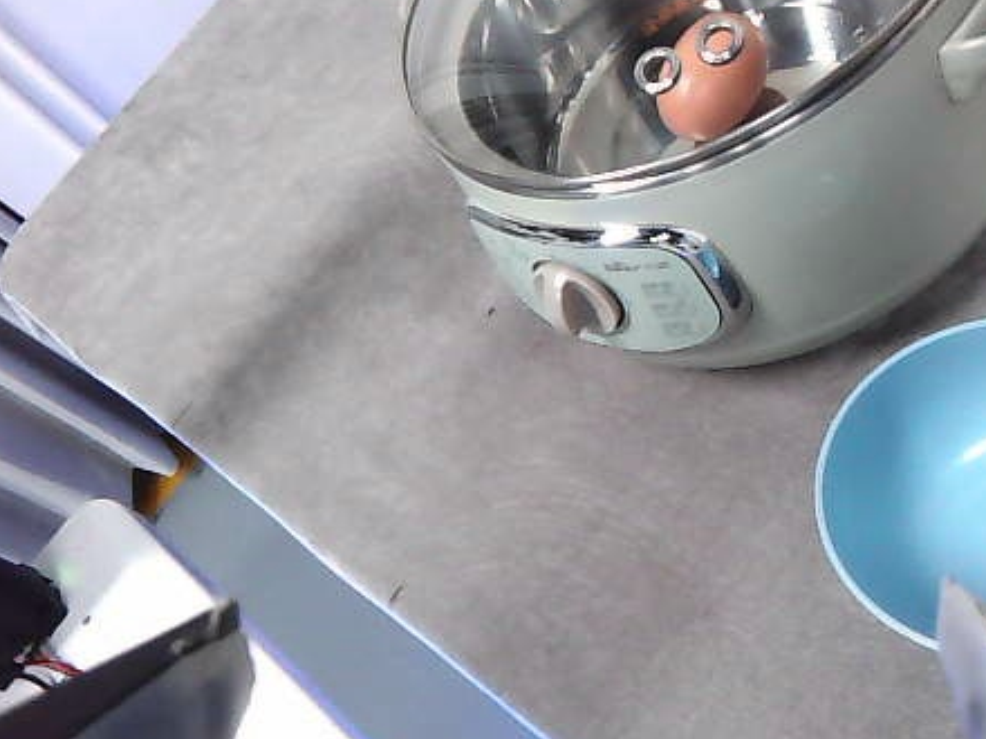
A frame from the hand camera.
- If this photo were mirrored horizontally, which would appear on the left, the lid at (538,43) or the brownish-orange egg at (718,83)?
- The brownish-orange egg.
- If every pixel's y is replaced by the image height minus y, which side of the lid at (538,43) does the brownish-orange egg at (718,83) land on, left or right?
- Right.
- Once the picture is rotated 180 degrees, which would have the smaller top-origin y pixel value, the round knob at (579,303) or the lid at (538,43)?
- The round knob.
